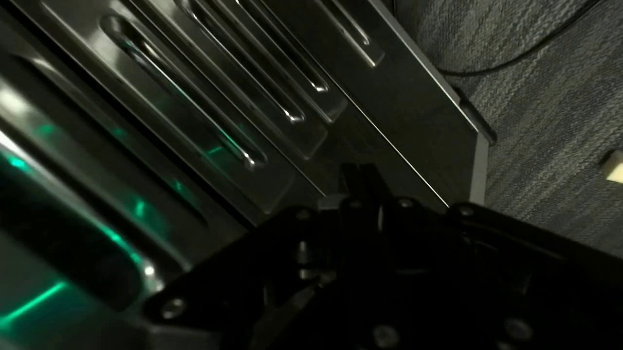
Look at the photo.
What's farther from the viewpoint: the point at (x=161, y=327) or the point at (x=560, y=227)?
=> The point at (x=560, y=227)
